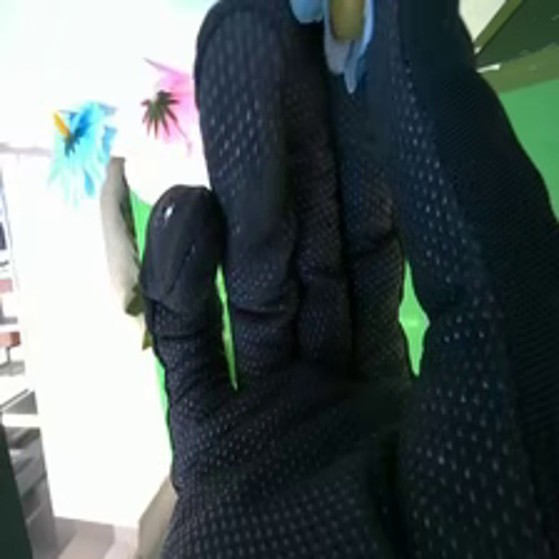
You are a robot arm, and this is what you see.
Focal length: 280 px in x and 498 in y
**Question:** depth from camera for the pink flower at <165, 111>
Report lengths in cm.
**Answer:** 15.3 centimeters.

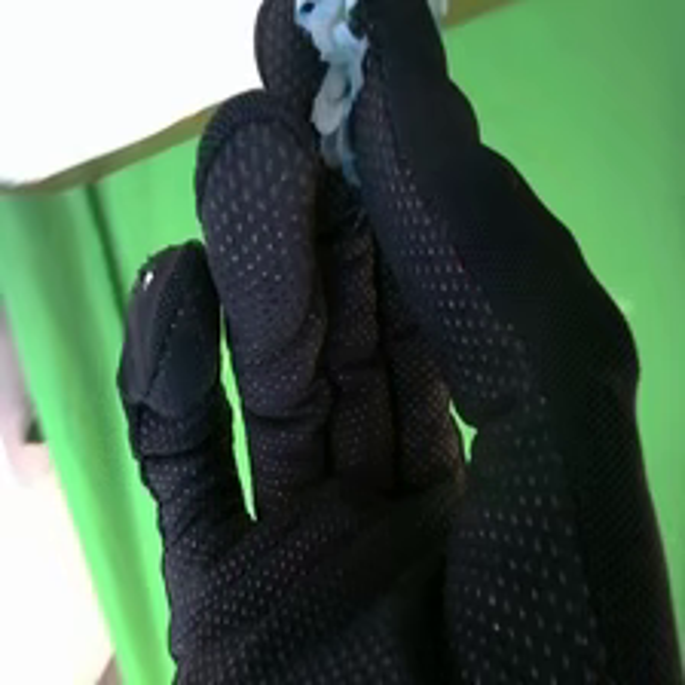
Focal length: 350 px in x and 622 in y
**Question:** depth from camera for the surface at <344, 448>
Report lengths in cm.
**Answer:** 10.2 centimeters.

